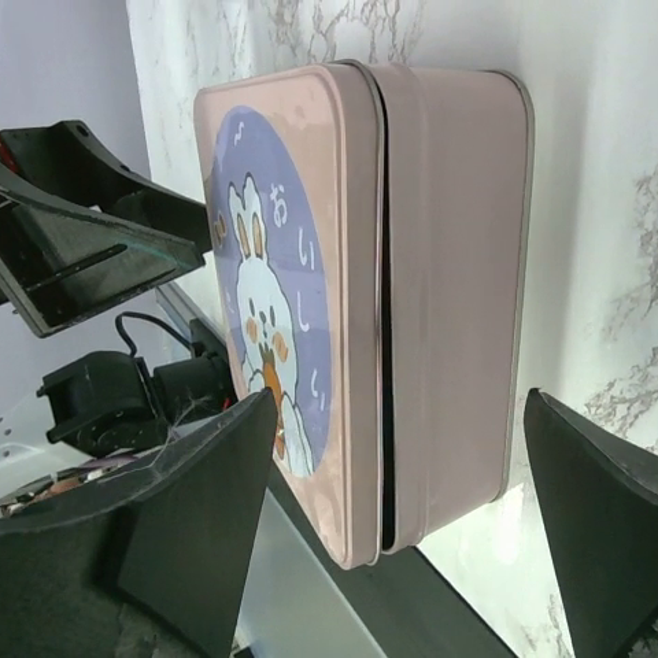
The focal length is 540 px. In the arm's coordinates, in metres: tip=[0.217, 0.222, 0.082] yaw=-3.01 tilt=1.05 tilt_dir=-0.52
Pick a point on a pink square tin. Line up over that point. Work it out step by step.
Pink square tin: at (369, 185)
Where the gripper would land: (566, 351)
Gap right in the image ≈ -0.021 m
Gap up in the image ≈ 0.058 m
Image right, in the arm's axes = (cos(yaw), sin(yaw)) = (cos(-3.01), sin(-3.01)) = (-0.991, -0.131)
Image up, in the arm's axes = (-sin(yaw), cos(yaw)) = (0.131, -0.991)
Move = gap right × image right + gap up × image up = -0.021 × (-0.991, -0.131) + 0.058 × (0.131, -0.991) = (0.028, -0.055) m
Target = tip + move = (0.217, 0.222) + (0.028, -0.055) = (0.245, 0.167) m
Distance to move = √(0.028² + (-0.055)²) = 0.062 m
Lined up to begin with (within 0.02 m)? 0.062 ≥ 0.02, so no
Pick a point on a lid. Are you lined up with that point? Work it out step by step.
Lid: at (289, 143)
Where the gripper would land: (566, 351)
Gap right in the image ≈ -0.059 m
Gap up in the image ≈ 0.070 m
Image right, in the arm's axes = (cos(yaw), sin(yaw)) = (cos(-3.01), sin(-3.01)) = (-0.991, -0.131)
Image up, in the arm's axes = (-sin(yaw), cos(yaw)) = (0.131, -0.991)
Move = gap right × image right + gap up × image up = -0.059 × (-0.991, -0.131) + 0.070 × (0.131, -0.991) = (0.068, -0.062) m
Target = tip + move = (0.217, 0.222) + (0.068, -0.062) = (0.285, 0.160) m
Distance to move = √(0.068² + (-0.062)²) = 0.092 m
Lined up (within 0.02 m)? 0.092 ≥ 0.02, so no
